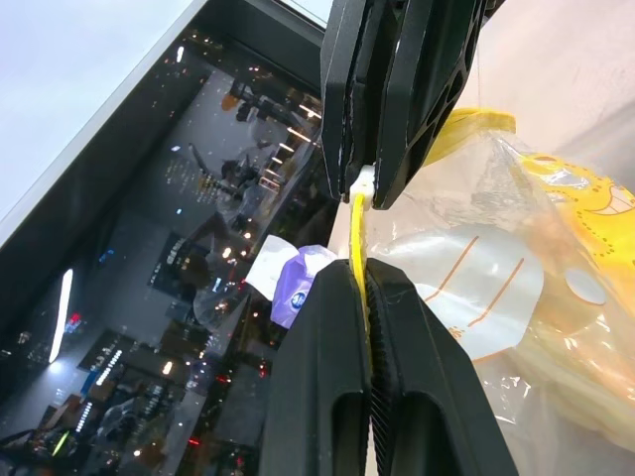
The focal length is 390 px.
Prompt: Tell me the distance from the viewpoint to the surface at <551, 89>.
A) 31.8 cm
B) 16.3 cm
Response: A)

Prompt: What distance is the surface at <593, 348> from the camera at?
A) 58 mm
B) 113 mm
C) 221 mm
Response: B)

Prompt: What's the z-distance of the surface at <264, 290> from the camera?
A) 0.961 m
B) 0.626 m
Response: B)

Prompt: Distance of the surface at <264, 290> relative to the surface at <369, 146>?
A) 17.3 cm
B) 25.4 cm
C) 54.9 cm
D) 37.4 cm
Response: C)

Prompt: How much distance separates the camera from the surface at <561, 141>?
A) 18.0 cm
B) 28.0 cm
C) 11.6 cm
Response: B)

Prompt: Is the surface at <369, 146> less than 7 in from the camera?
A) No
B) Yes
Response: B)

